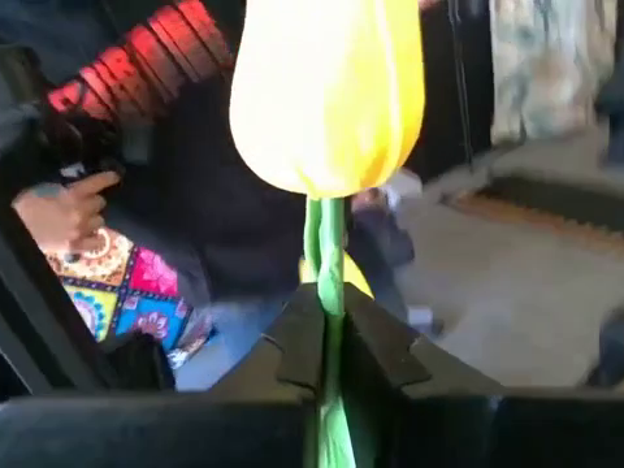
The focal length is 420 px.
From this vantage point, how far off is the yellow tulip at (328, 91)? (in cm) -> 7.9 cm
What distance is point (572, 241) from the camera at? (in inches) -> 86.2 in
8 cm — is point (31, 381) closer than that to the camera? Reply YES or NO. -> NO
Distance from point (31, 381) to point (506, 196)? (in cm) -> 292.3 cm
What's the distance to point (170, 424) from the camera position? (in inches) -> 1.3 in
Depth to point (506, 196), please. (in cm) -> 273.8 cm
